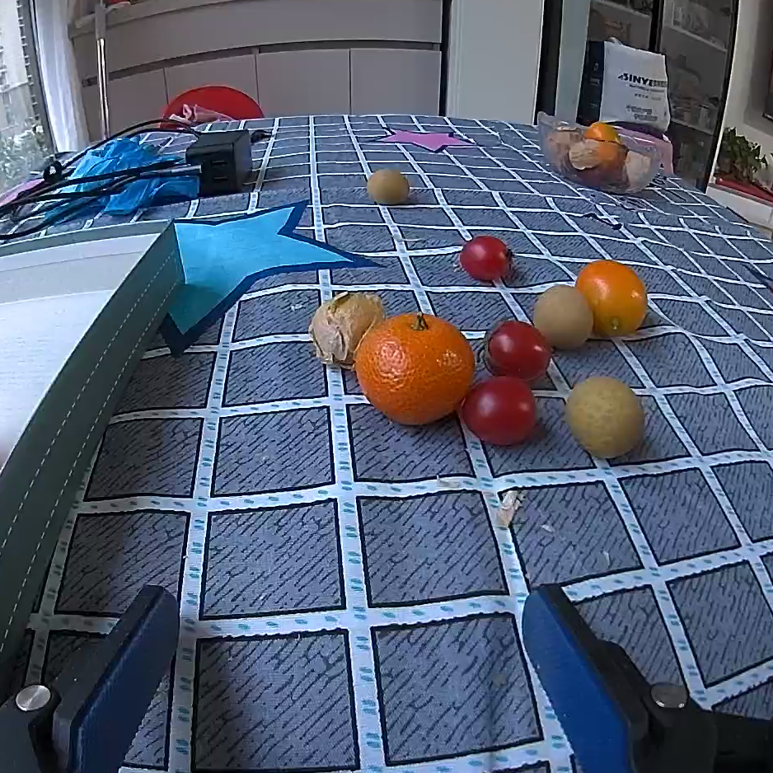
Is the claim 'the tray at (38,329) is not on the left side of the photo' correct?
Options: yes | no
no
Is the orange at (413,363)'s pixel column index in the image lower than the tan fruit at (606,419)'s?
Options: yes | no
yes
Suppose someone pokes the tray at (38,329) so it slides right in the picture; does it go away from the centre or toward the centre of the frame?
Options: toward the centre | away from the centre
toward the centre
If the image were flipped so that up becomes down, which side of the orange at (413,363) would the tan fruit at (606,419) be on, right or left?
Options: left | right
right
